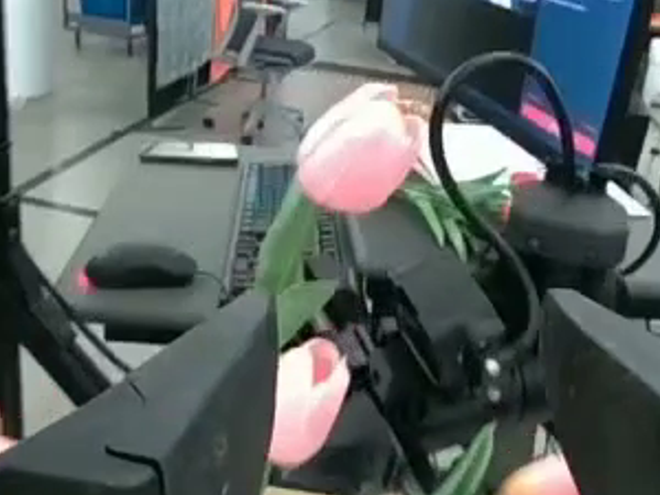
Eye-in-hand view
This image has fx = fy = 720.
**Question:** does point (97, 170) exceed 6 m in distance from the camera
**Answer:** No.

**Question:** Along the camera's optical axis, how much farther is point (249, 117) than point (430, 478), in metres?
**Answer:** Point (249, 117) is more remote from the camera than point (430, 478) by 3.97 m.

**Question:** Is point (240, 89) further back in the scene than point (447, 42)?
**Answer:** Yes.

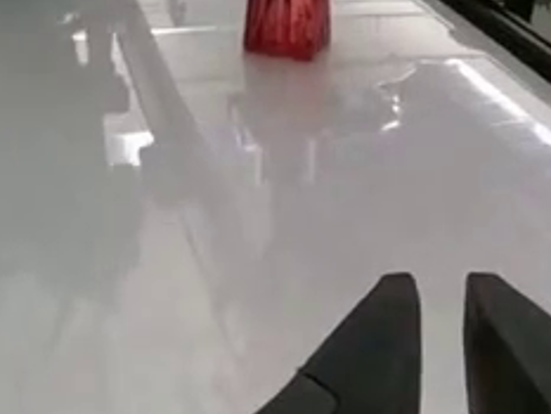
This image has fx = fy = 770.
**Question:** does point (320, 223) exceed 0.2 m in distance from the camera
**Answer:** Yes.

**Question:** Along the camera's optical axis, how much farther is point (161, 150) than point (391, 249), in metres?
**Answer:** Point (161, 150) is more remote from the camera than point (391, 249) by 0.07 m.

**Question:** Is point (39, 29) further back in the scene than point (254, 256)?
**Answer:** Yes.

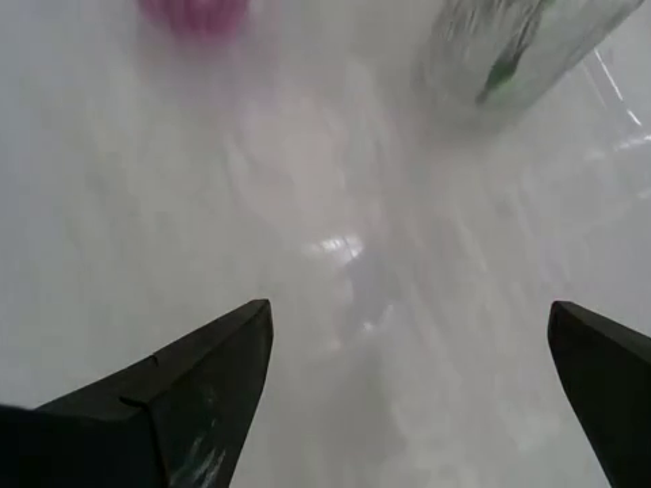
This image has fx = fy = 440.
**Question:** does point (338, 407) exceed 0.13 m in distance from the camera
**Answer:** Yes.

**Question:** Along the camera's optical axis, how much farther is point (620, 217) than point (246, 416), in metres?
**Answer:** Point (620, 217) is more remote from the camera than point (246, 416) by 0.13 m.

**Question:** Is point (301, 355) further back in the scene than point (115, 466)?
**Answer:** Yes.

